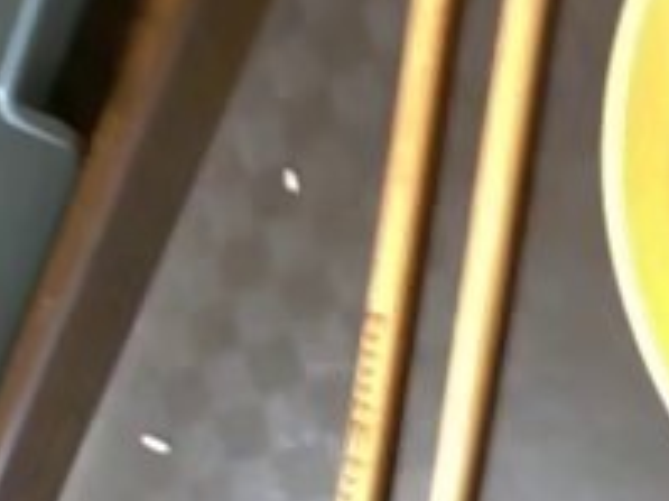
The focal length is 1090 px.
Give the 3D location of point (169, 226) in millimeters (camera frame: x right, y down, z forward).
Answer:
(-40, -6, 259)

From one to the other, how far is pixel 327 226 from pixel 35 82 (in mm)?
80

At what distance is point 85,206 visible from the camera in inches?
10.78

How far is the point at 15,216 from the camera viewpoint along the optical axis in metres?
0.27

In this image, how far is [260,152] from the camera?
250mm

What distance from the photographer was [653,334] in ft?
0.64

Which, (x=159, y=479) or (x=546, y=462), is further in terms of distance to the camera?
(x=159, y=479)

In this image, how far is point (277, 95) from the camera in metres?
0.25

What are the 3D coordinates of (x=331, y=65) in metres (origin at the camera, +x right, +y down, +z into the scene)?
(-0.002, -0.040, 0.244)

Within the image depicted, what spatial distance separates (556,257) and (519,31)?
1.73 inches

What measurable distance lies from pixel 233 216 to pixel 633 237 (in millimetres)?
90

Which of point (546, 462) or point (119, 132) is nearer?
point (546, 462)

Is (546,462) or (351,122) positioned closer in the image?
(546,462)

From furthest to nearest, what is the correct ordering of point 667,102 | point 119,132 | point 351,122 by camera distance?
1. point 119,132
2. point 351,122
3. point 667,102

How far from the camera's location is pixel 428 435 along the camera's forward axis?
0.23 metres

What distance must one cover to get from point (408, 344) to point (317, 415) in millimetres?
26

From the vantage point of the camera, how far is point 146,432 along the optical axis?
10.12 inches

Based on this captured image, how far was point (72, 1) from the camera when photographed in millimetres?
257

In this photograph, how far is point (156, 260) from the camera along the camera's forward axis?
10.23 inches

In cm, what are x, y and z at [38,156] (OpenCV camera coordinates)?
(-7.4, -2.4, 26.5)

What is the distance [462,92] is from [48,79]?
0.10m

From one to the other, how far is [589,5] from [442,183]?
4.2cm

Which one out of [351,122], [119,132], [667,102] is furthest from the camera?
[119,132]
